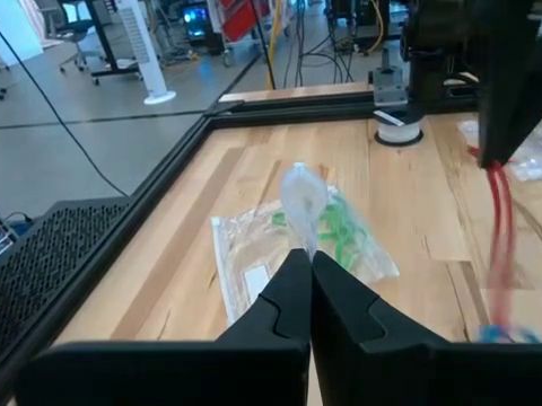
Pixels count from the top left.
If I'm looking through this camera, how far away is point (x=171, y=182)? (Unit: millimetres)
Approx. 520mm.
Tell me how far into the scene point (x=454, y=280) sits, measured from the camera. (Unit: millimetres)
Approx. 305mm.
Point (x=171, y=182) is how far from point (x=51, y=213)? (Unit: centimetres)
Approx. 45.6cm.
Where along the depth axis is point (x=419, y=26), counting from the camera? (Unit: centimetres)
Approx. 48.3cm.
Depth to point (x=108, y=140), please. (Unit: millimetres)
Approx. 2707mm.
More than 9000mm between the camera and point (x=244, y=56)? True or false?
False.
